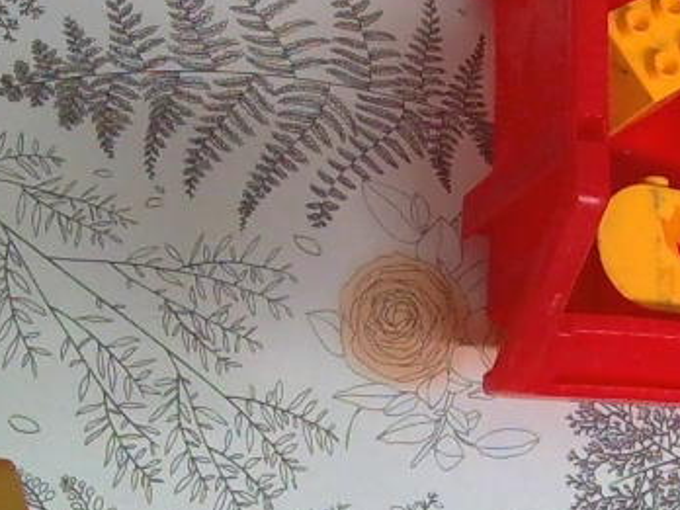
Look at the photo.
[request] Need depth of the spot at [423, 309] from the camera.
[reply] That's 23.5 cm.
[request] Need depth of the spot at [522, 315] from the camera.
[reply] That's 18.8 cm.
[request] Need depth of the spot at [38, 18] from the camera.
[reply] That's 23.4 cm.
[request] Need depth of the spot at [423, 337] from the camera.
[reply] That's 23.2 cm.
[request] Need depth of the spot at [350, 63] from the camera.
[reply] That's 25.1 cm.
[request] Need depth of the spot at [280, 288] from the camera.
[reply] That's 22.8 cm.
